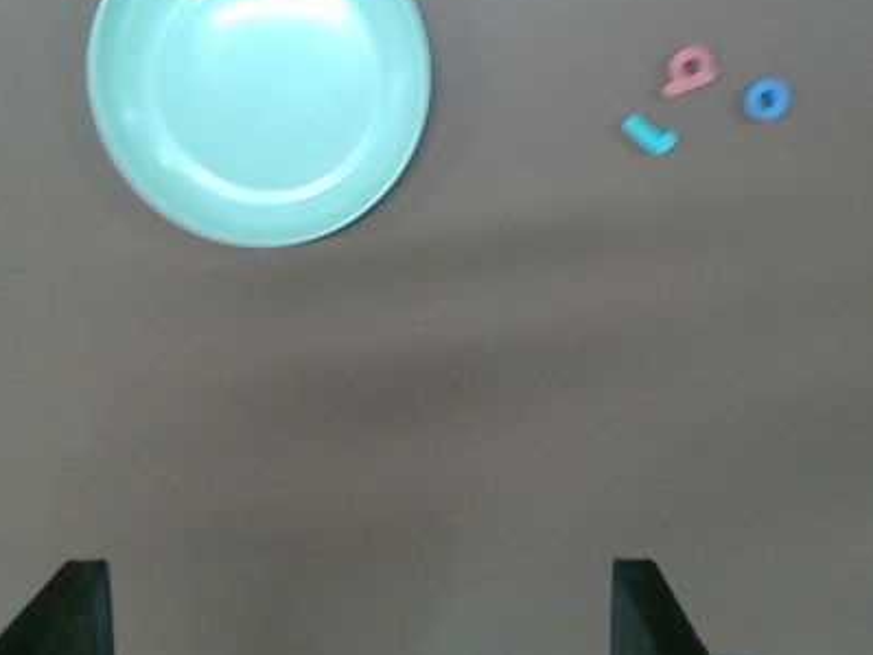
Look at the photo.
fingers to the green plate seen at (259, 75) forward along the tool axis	36.0 centimeters
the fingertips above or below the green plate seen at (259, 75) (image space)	below
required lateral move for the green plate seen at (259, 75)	left
